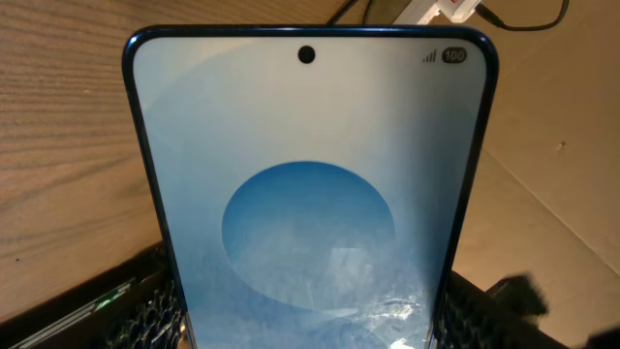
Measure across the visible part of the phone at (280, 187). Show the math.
Physical size ≈ 7.4 cm
Edges: (150, 187), (470, 187)
Size in the image = 470 - 150 = 320 px
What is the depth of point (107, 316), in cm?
6.3
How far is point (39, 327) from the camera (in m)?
0.298
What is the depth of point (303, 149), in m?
0.069
